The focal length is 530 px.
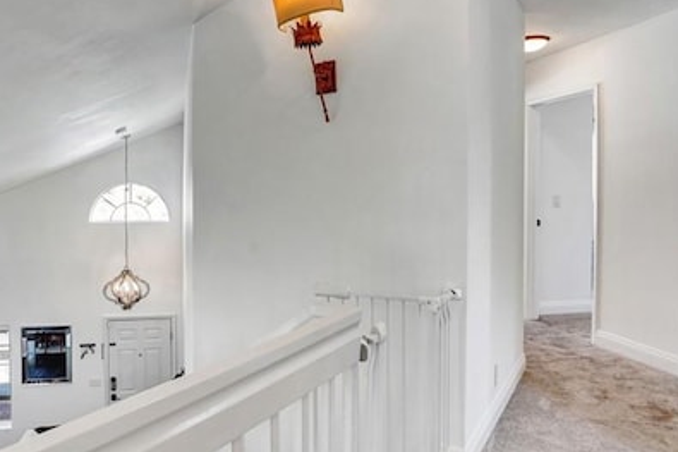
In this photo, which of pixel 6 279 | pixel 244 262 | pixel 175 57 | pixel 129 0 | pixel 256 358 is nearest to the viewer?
pixel 256 358

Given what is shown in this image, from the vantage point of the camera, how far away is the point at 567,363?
414cm

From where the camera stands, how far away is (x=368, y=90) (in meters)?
2.70

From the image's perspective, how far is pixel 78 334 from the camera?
24.4ft

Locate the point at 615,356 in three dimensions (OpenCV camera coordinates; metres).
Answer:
(1.99, 0.94, 4.33)

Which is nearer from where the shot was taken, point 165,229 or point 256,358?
point 256,358

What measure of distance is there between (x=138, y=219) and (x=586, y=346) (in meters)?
5.92

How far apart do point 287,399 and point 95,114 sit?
3912mm

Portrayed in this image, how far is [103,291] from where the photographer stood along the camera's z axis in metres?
7.50

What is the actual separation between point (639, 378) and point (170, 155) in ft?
20.5

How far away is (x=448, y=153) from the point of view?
251 cm

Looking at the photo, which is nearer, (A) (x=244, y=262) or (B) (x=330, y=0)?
(B) (x=330, y=0)

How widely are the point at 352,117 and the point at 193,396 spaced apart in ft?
6.93

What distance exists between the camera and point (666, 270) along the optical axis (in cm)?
405

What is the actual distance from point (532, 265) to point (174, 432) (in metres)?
5.23

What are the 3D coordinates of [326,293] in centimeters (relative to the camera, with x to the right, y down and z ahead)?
(-6, 29, 233)

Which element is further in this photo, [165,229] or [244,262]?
[165,229]

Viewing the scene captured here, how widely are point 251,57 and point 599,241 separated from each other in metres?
3.08

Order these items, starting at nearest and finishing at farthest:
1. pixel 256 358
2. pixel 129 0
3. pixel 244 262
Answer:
pixel 256 358 → pixel 129 0 → pixel 244 262

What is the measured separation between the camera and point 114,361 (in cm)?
768

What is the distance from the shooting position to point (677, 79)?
394cm

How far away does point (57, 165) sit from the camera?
6.46 meters

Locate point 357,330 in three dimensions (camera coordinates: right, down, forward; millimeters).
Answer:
(42, 277, 1467)
